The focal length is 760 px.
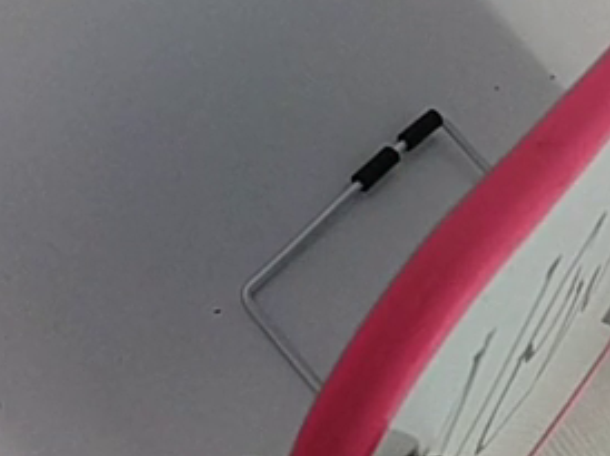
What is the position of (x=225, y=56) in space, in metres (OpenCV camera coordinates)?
(-0.042, -0.089, 0.387)

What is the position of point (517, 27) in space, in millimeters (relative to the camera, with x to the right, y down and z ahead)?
(138, -128, 465)

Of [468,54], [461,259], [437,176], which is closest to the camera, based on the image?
[461,259]

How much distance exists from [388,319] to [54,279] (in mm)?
272

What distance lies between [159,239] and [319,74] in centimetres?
13.0

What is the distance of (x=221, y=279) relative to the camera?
1.131ft

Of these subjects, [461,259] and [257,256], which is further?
[257,256]

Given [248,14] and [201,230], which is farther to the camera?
[248,14]

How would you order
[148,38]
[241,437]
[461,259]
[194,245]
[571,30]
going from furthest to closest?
[571,30] → [148,38] → [194,245] → [241,437] → [461,259]

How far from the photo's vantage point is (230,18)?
0.396 metres

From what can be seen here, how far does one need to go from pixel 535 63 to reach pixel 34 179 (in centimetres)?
31.1

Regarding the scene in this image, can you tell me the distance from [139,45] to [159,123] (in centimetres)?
4.5

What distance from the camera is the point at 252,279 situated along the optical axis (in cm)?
35.0

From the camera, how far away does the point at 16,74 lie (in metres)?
0.345

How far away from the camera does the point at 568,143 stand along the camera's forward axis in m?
0.079

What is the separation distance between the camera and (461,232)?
7.6cm

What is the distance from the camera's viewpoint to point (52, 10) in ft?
1.190

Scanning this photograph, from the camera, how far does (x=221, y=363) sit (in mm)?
331

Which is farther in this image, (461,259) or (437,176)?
(437,176)

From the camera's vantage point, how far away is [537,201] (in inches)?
3.00

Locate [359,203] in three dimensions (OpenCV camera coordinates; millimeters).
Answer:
(27, -12, 382)

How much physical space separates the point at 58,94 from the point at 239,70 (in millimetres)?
95

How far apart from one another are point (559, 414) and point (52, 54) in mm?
312
